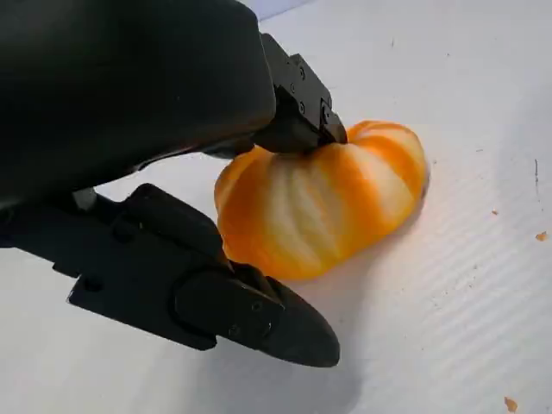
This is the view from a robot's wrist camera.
Question: From the camera, how far is the small orange-and-white bread at (324, 208)? No need to be exact.
Answer: The camera depth at the small orange-and-white bread at (324, 208) is 6 in.

Question: Is the spot at (109, 305) in excess of 5.7 in from the lens? Yes or no?
Answer: No.

Question: How far is the spot at (417, 173) from where the picture was taken? No need to be exact.
Answer: From where the picture was taken, the spot at (417, 173) is about 6 in away.

Question: Guess how far the spot at (235, 392) is from the lens. No need to be exact.
Answer: Looking through the camera, the spot at (235, 392) is about 6 in away.

Question: Check whether the distance from the camera to the spot at (124, 278) is below 5 in. Yes or no?
Answer: Yes.

Question: Which of the spot at (479, 328) and the spot at (231, 244) is at the greater distance from the camera?
Answer: Between the spot at (231, 244) and the spot at (479, 328), the one that lies farther from the camera is the spot at (231, 244).

